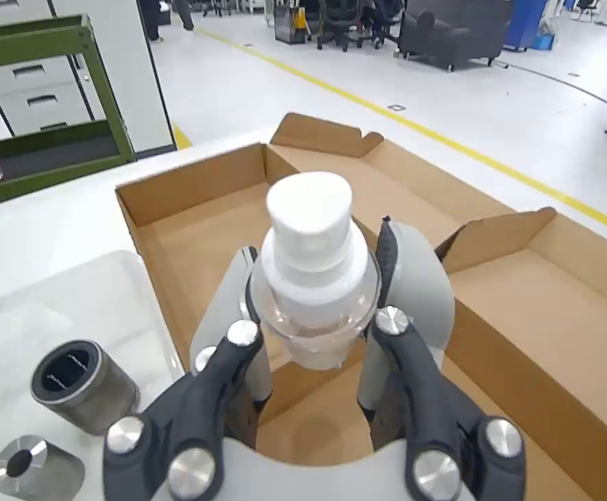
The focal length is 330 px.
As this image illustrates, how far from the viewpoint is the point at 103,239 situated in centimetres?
46.0

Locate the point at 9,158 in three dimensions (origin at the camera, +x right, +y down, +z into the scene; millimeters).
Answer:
(-919, -285, 1049)

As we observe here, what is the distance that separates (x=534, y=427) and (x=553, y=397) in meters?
0.04

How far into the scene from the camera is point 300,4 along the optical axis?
3.40 metres

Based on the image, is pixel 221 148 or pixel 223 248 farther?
pixel 221 148

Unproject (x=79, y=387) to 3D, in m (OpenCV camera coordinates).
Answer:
(-0.156, 0.096, 0.235)

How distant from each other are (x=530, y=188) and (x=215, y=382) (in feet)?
5.85

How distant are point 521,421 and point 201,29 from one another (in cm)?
516.3

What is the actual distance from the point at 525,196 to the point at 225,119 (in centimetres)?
178.7

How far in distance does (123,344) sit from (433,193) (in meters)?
0.45

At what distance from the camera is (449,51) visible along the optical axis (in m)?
2.67

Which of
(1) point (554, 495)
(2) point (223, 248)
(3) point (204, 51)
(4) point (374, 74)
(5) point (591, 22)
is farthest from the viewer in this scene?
(5) point (591, 22)

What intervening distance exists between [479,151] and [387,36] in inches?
97.02

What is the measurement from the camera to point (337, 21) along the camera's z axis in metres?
3.19

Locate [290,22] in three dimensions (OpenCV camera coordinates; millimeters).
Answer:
(-150, -2433, 3470)

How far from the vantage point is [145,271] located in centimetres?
27.5

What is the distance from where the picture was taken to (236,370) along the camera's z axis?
0.08 m

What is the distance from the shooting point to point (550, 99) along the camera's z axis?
7.470 feet

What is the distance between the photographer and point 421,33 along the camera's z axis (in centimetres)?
281.5

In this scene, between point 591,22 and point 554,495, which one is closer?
point 554,495

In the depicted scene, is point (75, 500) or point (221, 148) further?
point (221, 148)

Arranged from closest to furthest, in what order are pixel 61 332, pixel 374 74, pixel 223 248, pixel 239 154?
1. pixel 61 332
2. pixel 223 248
3. pixel 239 154
4. pixel 374 74

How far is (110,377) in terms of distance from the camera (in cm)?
25.7
